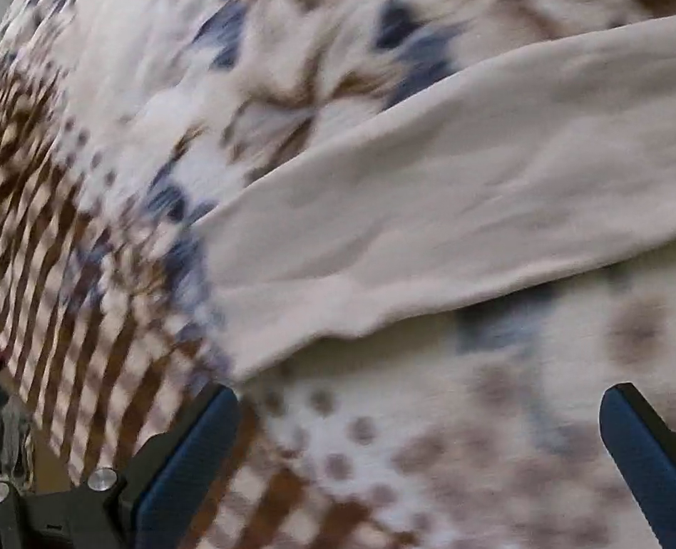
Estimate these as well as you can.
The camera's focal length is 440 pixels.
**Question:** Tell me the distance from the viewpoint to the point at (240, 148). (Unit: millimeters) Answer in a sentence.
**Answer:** In this image, the depth of the point at (240, 148) is roughly 232 mm.

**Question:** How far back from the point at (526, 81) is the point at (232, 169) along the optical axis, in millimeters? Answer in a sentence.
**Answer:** Subtracting the depth of the point at (526, 81) from that of the point at (232, 169) gives 75 mm.

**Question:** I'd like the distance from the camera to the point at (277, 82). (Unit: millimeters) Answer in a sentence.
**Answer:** Measured from the camera, the point at (277, 82) is 226 mm away.

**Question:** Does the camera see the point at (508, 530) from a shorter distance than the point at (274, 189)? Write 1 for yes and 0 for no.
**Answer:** 1

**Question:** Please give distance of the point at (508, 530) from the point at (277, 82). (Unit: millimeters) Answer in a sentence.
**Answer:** The segment joining the point at (508, 530) and the point at (277, 82) has a length of 260 mm.

